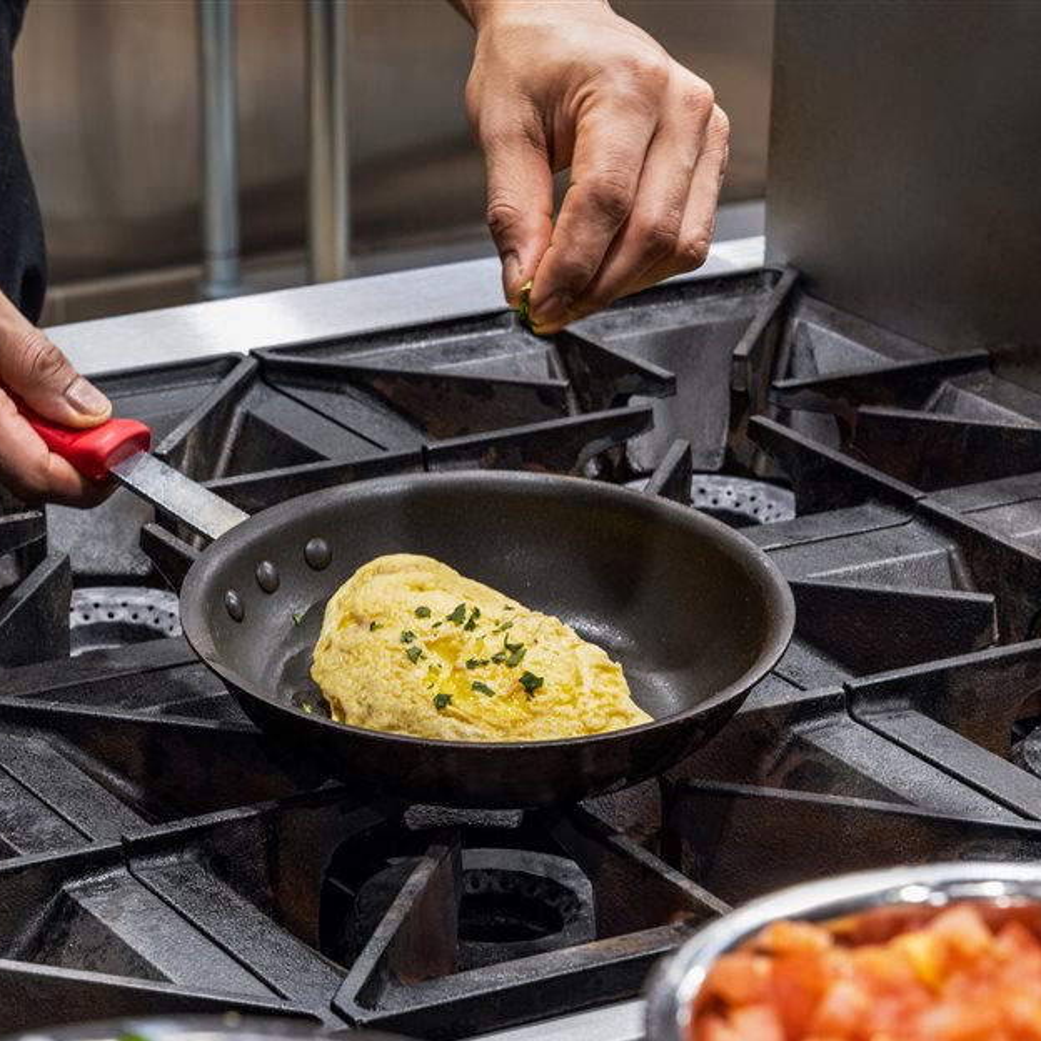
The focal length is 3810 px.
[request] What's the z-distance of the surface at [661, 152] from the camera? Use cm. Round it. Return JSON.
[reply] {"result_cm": 132}
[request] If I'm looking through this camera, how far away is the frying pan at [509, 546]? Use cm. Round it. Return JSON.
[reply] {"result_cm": 125}
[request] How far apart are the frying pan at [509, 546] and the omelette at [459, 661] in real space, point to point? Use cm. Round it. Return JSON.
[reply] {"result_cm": 12}
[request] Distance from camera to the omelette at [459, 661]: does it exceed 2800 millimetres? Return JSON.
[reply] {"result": false}
